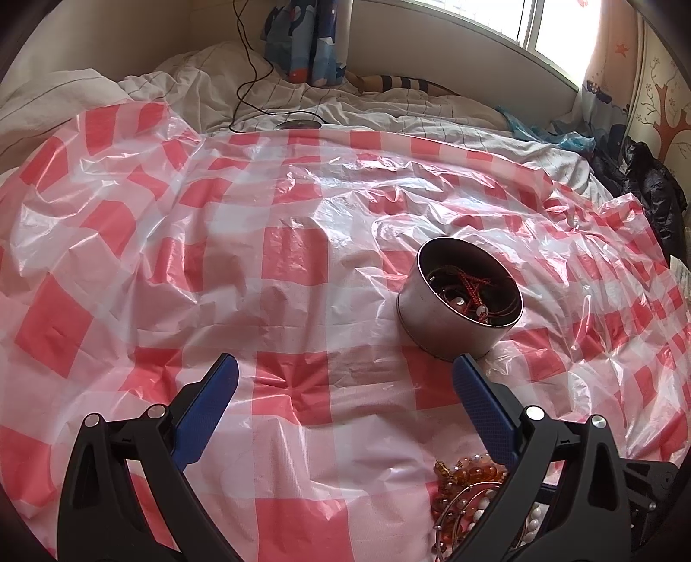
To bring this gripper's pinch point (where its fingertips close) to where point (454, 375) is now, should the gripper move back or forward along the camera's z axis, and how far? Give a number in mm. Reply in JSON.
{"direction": "back", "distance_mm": 24}

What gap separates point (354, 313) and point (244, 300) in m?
0.08

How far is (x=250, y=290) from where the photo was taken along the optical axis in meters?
0.19

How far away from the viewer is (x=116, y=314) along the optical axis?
0.15 m

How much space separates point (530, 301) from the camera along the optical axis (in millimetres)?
234

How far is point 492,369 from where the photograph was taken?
0.592 ft

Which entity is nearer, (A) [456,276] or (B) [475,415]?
(B) [475,415]

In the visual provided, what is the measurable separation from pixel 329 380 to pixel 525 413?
0.13 metres

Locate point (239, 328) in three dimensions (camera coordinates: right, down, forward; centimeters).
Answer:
(-7.5, 3.3, 18.1)

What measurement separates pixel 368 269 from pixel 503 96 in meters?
1.15

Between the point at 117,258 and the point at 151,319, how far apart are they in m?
0.06

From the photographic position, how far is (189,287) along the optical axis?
198 millimetres

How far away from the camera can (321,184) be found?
1.029 ft

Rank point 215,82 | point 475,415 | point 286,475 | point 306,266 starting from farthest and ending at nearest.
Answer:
point 215,82, point 306,266, point 286,475, point 475,415

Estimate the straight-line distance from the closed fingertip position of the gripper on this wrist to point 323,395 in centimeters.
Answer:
5.8

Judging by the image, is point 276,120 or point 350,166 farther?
point 276,120

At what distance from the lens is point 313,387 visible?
173mm

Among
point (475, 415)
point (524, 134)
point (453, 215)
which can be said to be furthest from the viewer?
point (524, 134)

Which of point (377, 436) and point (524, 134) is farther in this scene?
point (524, 134)

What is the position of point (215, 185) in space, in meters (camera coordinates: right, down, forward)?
(-0.153, -0.116, 0.278)

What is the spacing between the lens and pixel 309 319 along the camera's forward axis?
198 mm

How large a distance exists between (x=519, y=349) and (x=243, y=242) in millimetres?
258

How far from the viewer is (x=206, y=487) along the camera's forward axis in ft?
0.34

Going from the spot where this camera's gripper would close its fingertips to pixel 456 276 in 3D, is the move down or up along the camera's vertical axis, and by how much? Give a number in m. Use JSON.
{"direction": "up", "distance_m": 0.040}

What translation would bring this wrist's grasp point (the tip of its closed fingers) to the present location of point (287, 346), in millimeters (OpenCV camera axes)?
(-40, 12, 56)

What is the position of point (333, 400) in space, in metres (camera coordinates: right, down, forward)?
(-0.007, 0.079, 0.165)

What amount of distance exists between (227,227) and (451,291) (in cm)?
21.0
